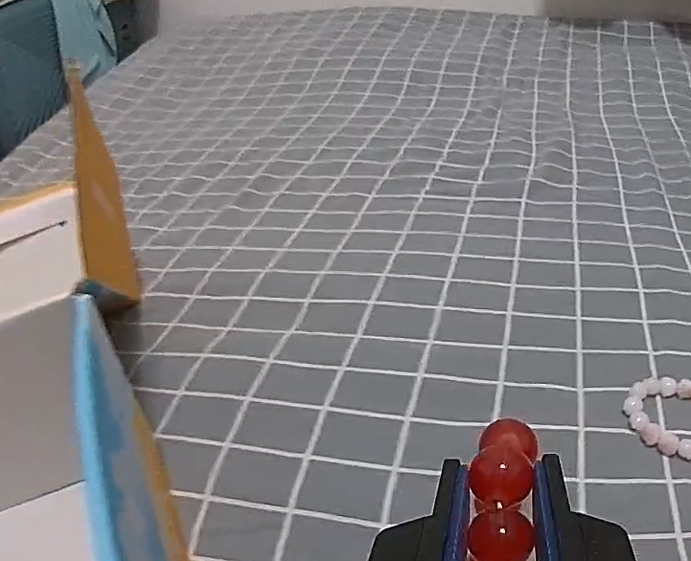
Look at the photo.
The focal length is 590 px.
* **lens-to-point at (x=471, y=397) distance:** 13.5 inches
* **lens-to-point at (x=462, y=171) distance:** 24.3 inches
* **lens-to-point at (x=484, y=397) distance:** 13.5 inches
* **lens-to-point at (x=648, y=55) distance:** 33.2 inches
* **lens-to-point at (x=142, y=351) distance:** 16.5 inches
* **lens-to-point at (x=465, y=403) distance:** 13.4 inches
